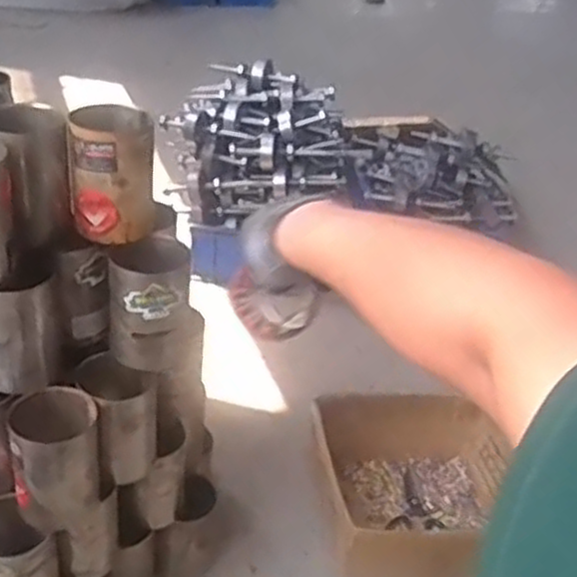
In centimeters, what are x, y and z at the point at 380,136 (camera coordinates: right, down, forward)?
(22.9, -38.1, 200.7)

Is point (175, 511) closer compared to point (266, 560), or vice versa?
point (175, 511)

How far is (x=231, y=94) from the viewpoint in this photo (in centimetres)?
170.2

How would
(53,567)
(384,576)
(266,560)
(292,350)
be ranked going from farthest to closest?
1. (292,350)
2. (266,560)
3. (384,576)
4. (53,567)

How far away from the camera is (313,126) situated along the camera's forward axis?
169.9 centimetres

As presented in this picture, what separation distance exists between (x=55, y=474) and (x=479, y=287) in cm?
52.4

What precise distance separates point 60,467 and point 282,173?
0.956 meters

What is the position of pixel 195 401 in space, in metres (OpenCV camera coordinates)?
(-0.125, 0.151, 1.028)

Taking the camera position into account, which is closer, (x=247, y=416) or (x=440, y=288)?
(x=440, y=288)

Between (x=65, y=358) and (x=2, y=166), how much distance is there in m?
0.233

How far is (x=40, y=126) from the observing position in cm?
82.9

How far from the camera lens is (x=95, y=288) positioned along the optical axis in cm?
88.9

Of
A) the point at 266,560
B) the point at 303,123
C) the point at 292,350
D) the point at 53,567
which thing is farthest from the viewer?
the point at 303,123

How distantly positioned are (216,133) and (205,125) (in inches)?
1.17

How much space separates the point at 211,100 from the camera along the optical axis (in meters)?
1.716

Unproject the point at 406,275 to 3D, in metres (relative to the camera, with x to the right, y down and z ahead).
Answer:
(0.072, -0.008, 0.489)

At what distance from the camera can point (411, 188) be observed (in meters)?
1.805

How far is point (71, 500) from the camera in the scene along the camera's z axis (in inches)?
32.11

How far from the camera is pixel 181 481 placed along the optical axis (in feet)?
3.250

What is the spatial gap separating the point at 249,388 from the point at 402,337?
4.422ft

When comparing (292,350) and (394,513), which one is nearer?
(394,513)

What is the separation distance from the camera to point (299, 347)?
142.1 centimetres

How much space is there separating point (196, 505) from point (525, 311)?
2.364 ft
